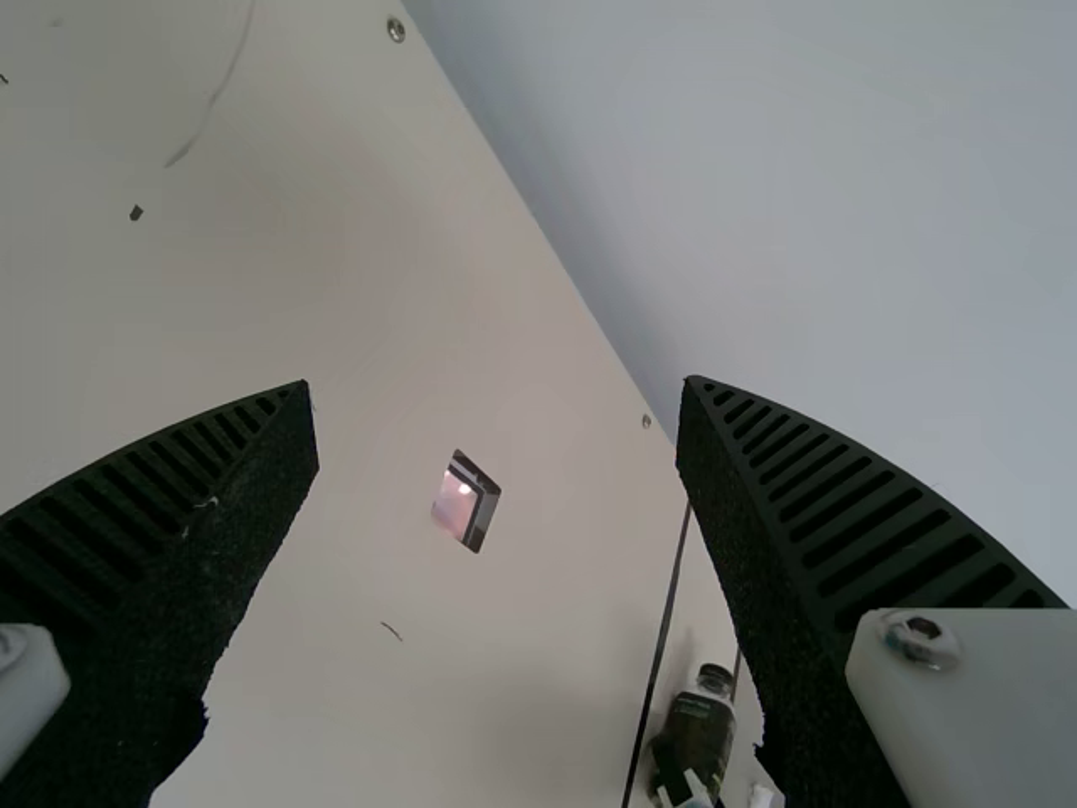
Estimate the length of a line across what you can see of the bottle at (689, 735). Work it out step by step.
Physical size ~ 7.5 cm
Edge pixels: (657, 735), (732, 735)
Size in the image = 732 - 657 = 75 px
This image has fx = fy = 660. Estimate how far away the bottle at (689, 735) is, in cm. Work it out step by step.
Distance = focal length * physical size / size in the image = 660 * 7.5 / 75 = 66.0 cm
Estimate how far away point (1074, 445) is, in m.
0.588
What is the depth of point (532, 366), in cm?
52.3
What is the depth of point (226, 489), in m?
0.100
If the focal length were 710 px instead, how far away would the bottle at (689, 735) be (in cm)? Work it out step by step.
Distance = focal length * physical size / size in the image = 710 * 7.5 / 75 = 71.0 cm
